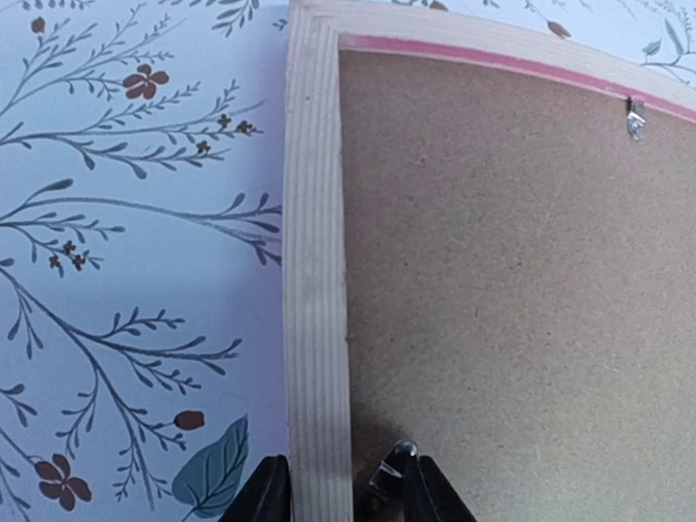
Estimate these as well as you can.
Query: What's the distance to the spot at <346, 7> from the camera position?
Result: The spot at <346, 7> sits about 12.3 centimetres away.
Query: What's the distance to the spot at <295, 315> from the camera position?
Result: The spot at <295, 315> sits about 10.5 centimetres away.
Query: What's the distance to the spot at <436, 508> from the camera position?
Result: The spot at <436, 508> sits about 6.8 centimetres away.
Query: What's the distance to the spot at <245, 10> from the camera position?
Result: The spot at <245, 10> sits about 12.1 centimetres away.
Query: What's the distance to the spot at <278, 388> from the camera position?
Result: The spot at <278, 388> sits about 10.5 centimetres away.
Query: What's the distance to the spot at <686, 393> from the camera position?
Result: The spot at <686, 393> sits about 12.4 centimetres away.
